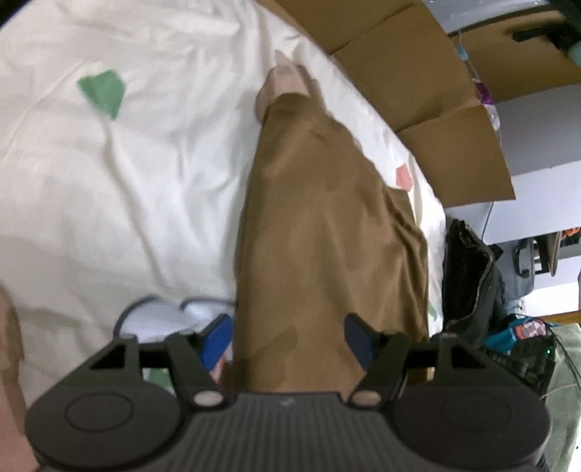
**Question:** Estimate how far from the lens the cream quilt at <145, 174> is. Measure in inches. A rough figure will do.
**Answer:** ~6 inches

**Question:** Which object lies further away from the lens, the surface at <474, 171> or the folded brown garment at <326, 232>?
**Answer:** The surface at <474, 171>

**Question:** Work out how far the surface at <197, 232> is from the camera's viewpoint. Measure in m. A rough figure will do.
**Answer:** ~0.17 meters

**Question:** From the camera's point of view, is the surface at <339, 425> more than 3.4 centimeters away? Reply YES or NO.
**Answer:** YES

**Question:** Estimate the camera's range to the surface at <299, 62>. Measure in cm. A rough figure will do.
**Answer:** ~29 centimeters

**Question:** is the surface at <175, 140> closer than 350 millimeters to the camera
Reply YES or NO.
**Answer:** YES

